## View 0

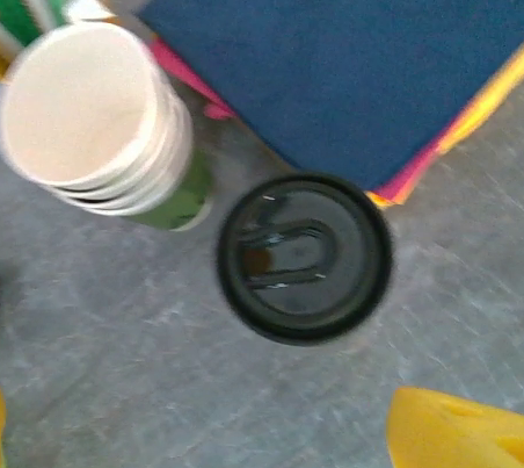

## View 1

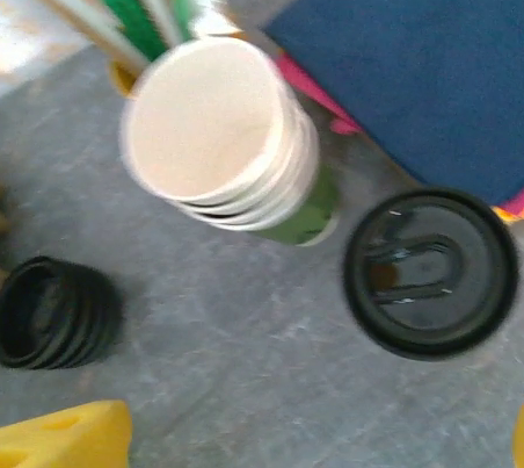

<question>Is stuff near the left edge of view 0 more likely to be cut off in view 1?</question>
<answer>no</answer>
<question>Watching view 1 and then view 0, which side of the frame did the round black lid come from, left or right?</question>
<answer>right</answer>
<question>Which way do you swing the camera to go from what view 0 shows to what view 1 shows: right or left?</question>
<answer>left</answer>
